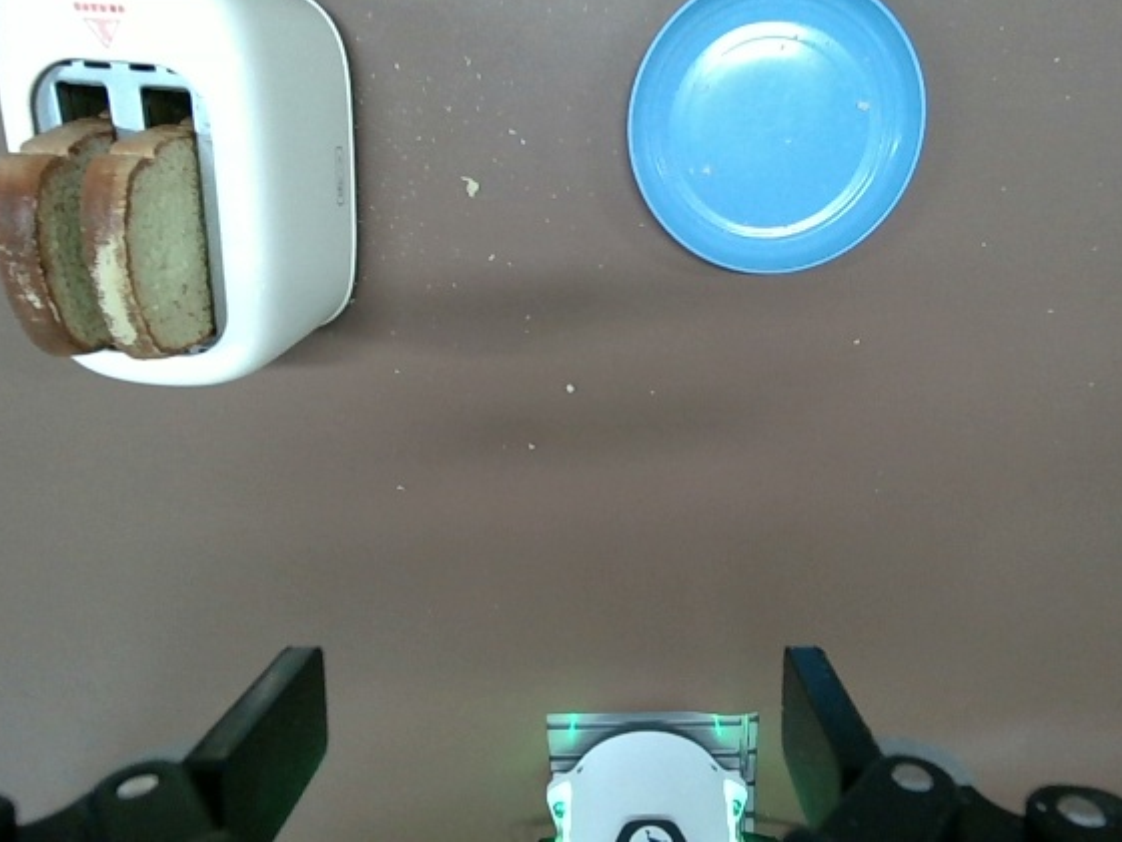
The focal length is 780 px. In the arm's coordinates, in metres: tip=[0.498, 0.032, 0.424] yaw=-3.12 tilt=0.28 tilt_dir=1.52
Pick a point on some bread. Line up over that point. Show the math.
Bread: pixel (35, 185)
Going straight down, the gripper lands at: (600, 244)
Gap right in the image ~ -0.240 m
Gap up in the image ~ 0.078 m
Image right, in the arm's axes = (cos(yaw), sin(yaw)) = (cos(-3.12), sin(-3.12)) = (-1.000, -0.022)
Image up, in the arm's axes = (-sin(yaw), cos(yaw)) = (0.022, -1.000)
Move = gap right * image right + gap up * image up = -0.240 * (-1.000, -0.022) + 0.078 * (0.022, -1.000) = (0.242, -0.073) m
Goal = tip + move = (0.498, 0.032) + (0.242, -0.073) = (0.740, -0.041) m
Distance to move = sqrt(0.242**2 + (-0.073)**2) = 0.253 m
Lined up before moving (within 0.02 m)? 0.253 >= 0.02, so no
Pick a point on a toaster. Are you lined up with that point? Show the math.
Toaster: pixel (151, 39)
Going straight down, the gripper lands at: (600, 244)
Gap right in the image ~ -0.210 m
Gap up in the image ~ 0.139 m
Image right, in the arm's axes = (cos(yaw), sin(yaw)) = (cos(-3.12), sin(-3.12)) = (-1.000, -0.022)
Image up, in the arm's axes = (-sin(yaw), cos(yaw)) = (0.022, -1.000)
Move = gap right * image right + gap up * image up = -0.210 * (-1.000, -0.022) + 0.139 * (0.022, -1.000) = (0.213, -0.134) m
Goal = tip + move = (0.498, 0.032) + (0.213, -0.134) = (0.711, -0.102) m
Distance to move = sqrt(0.213**2 + (-0.134)**2) = 0.252 m
Lined up (within 0.02 m)? 0.252 >= 0.02, so no
